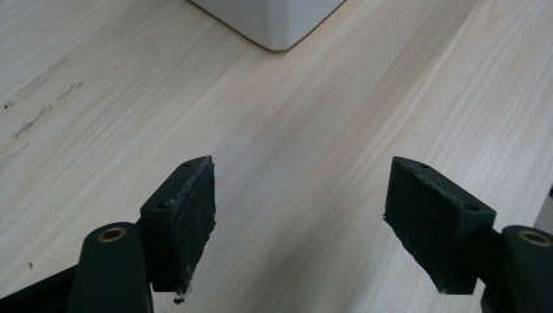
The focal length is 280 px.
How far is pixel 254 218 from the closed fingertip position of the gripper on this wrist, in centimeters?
4.9

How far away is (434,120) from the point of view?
0.167 m

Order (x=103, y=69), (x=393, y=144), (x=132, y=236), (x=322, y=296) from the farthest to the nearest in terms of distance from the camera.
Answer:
(x=103, y=69) → (x=393, y=144) → (x=322, y=296) → (x=132, y=236)

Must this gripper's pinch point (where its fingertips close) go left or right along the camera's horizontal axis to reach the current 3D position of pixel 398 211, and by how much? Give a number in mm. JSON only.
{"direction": "right", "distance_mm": 31}

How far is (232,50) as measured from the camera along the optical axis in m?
0.192

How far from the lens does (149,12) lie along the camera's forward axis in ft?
0.686

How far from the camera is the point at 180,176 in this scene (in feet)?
0.266

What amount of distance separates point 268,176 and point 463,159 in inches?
4.34

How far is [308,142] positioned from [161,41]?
0.421 feet

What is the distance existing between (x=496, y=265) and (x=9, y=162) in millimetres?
236

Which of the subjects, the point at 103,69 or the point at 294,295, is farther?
the point at 103,69

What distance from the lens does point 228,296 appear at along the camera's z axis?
13.7 centimetres

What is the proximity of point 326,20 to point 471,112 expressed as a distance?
111 millimetres

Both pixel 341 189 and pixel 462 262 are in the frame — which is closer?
pixel 462 262

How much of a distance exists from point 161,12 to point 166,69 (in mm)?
54

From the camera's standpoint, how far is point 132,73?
18.9 cm

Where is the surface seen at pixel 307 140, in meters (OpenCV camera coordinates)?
(0.018, -0.010, 0.166)

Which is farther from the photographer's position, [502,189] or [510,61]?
[510,61]

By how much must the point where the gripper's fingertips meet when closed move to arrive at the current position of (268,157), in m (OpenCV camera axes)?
(-0.015, -0.007, 0.049)

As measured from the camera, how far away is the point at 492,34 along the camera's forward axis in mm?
189

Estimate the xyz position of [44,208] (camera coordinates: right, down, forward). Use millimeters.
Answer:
(-130, 29, 157)

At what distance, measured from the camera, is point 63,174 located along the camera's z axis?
0.165 meters

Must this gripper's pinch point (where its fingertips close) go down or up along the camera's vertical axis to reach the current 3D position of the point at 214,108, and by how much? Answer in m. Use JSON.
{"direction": "up", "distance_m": 0.037}

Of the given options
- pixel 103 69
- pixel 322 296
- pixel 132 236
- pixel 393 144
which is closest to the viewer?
pixel 132 236

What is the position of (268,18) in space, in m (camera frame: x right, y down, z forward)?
(-0.005, -0.078, 0.160)

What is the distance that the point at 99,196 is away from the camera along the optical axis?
0.159 meters

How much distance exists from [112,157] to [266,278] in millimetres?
113
